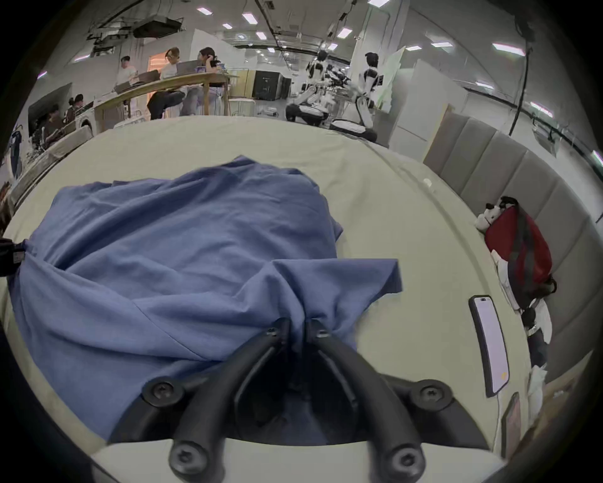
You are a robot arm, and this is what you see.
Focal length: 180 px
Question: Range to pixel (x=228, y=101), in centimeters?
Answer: ~152.5 centimeters

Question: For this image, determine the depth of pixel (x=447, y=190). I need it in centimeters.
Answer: ~51.0 centimeters

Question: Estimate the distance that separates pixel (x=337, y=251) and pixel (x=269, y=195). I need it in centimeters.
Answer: ~9.4 centimeters

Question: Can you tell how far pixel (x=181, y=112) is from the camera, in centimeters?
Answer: ~148.3 centimeters

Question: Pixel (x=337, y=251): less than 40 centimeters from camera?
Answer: Yes

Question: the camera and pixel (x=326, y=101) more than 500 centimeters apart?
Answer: No

